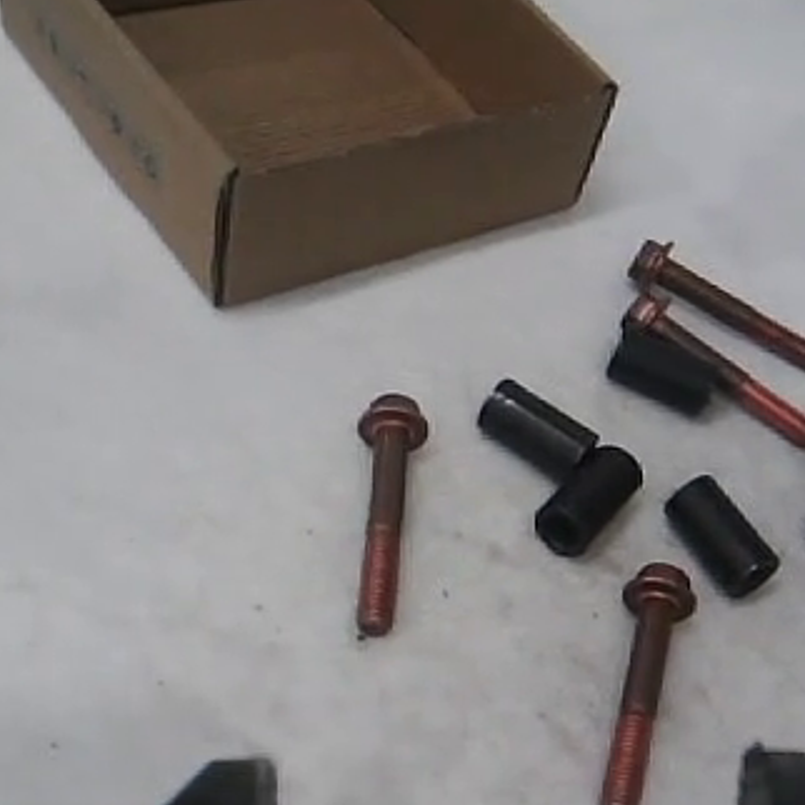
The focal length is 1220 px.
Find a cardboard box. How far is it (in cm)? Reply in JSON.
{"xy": [313, 121], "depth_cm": 44.9}
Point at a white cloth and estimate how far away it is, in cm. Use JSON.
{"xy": [31, 503], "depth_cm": 32.3}
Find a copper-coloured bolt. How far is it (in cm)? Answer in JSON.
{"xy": [653, 271], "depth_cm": 42.6}
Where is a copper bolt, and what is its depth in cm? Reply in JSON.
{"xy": [658, 596], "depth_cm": 33.9}
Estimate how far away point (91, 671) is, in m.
0.298
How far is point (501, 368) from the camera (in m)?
0.397
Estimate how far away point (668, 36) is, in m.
0.551
